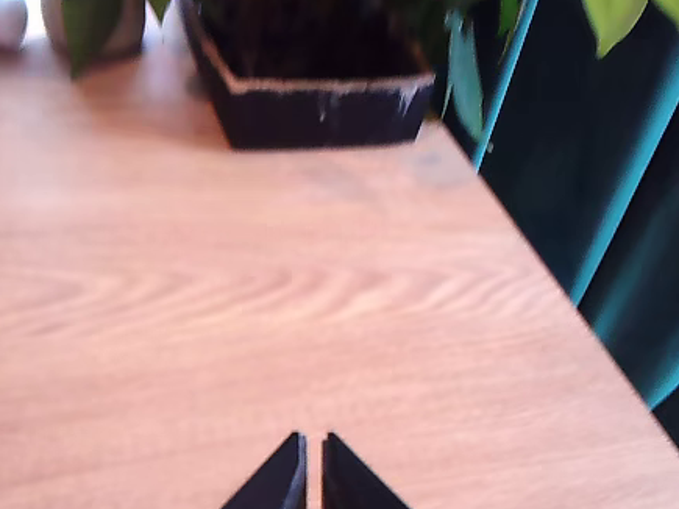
- The point at <27, 158> or the teal curtain at <667, 178>: which one is nearer the camera?
- the point at <27, 158>
- Quick one: depth of the point at <289, 211>, in centimetres? Round it.
- 36 cm
- Could you estimate how far the plant tray at <308, 91> is from the camera, in centimetres? Round it.
- 38 cm
- How far off is the teal curtain at <667, 178> from the plant tray at <308, 91>, in centimetres? Round it.
- 35 cm
- Let me know whether the point at <283, 144> is farther from the camera than 100 cm.
- no
- Measure how far the point at <623, 222> and the point at <13, 373> are from each other. Answer in centimetres. Round it.
- 53 cm
- Compute the depth of the point at <623, 222> in camera coordinates. Answer in centimetres. Round it.
- 63 cm
